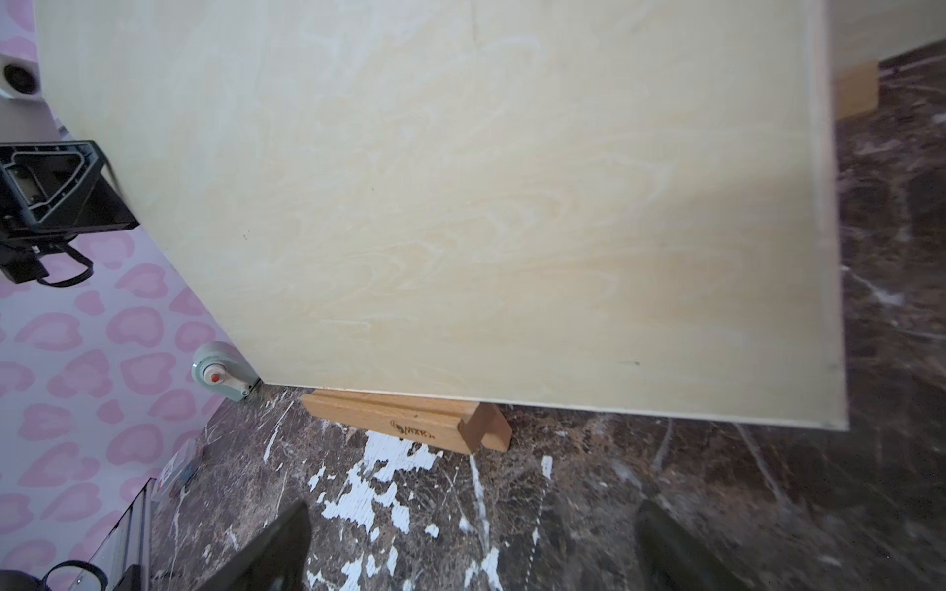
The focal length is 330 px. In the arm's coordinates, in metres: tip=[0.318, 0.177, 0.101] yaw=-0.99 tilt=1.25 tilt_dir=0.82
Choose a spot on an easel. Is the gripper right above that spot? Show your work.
Easel: at (455, 425)
Going straight down, the gripper lands at: (606, 533)
Gap right in the picture: about -0.047 m
Gap up in the picture: about 0.040 m
Picture right, in the arm's axes = (cos(yaw), sin(yaw)) = (cos(-0.99), sin(-0.99)) = (0.549, -0.836)
Picture up, in the arm's axes = (-sin(yaw), cos(yaw)) = (0.836, 0.549)
Move = gap right * picture right + gap up * picture up = -0.047 * (0.549, -0.836) + 0.040 * (0.836, 0.549) = (0.008, 0.061) m
New position = tip + move = (0.318, 0.177) + (0.008, 0.061) = (0.326, 0.238) m
Distance to move = sqrt(0.008^2 + 0.061^2) = 0.062 m
Lined up (within 0.02 m)? 0.062 >= 0.02, so no
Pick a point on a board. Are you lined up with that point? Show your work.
Board: at (478, 200)
Going straight down, the gripper lands at: (606, 533)
Gap right in the picture: about 0.020 m (as if seen from straight overhead; perspective puts the point's pixel left of the landing spot)
Gap up in the picture: about 0.076 m
Picture right, in the arm's axes = (cos(yaw), sin(yaw)) = (cos(-0.99), sin(-0.99)) = (0.549, -0.836)
Picture up, in the arm's axes = (-sin(yaw), cos(yaw)) = (0.836, 0.549)
Move = gap right * picture right + gap up * picture up = 0.020 * (0.549, -0.836) + 0.076 * (0.836, 0.549) = (0.075, 0.025) m
New position = tip + move = (0.318, 0.177) + (0.075, 0.025) = (0.393, 0.202) m
Distance to move = sqrt(0.075^2 + 0.025^2) = 0.079 m
Lined up (within 0.02 m)? 0.079 >= 0.02, so no
